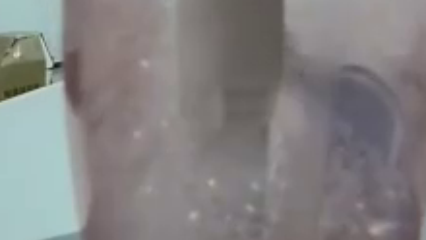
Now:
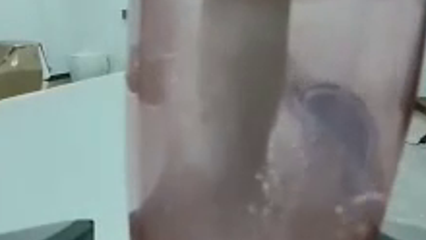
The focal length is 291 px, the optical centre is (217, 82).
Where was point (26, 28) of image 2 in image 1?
[26, 17]
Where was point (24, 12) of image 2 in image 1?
[23, 2]
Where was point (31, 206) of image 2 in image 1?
[49, 197]
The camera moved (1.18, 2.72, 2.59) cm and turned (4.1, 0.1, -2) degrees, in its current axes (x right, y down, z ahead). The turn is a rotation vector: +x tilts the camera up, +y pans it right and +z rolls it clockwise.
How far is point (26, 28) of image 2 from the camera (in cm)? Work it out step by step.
In image 1: (26, 17)
Lens distortion: too large to triangulate
Depth by eye: about 346.3 cm
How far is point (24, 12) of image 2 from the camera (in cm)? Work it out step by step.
In image 1: (23, 2)
Lens distortion: too large to triangulate
Depth by eye: about 340.8 cm
